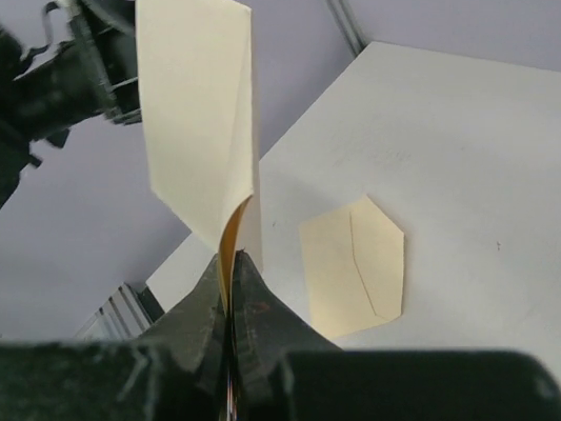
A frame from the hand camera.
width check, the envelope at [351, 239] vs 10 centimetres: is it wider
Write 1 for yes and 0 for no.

1

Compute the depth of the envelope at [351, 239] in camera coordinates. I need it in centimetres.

70.8 centimetres

